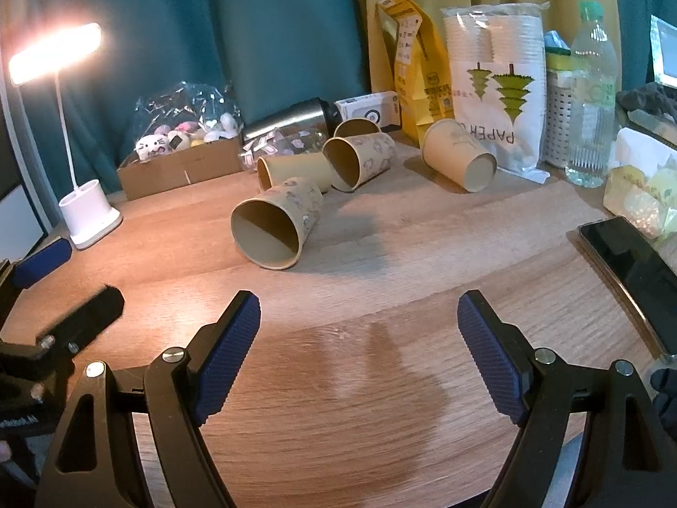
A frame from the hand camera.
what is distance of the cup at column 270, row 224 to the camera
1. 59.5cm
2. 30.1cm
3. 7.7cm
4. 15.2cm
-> 2
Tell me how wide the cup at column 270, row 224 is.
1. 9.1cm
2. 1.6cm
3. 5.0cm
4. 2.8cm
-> 1
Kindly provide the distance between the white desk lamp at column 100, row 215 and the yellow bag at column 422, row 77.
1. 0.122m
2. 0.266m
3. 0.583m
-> 3
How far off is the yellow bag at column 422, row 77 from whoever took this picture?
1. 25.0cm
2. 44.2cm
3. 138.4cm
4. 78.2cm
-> 2
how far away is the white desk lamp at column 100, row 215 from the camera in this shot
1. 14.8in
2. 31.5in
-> 1
